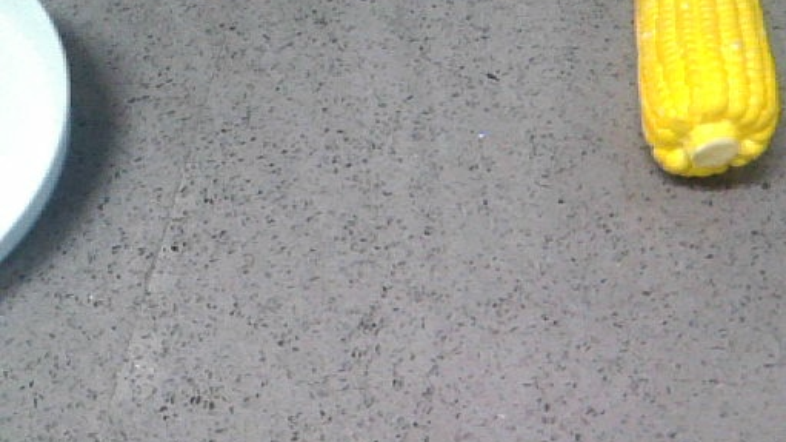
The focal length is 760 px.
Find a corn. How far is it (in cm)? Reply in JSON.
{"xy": [709, 94], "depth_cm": 27.4}
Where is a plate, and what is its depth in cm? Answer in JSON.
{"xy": [33, 56], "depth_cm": 33.1}
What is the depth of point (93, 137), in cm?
31.7
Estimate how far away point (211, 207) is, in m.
0.30
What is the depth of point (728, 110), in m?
0.27
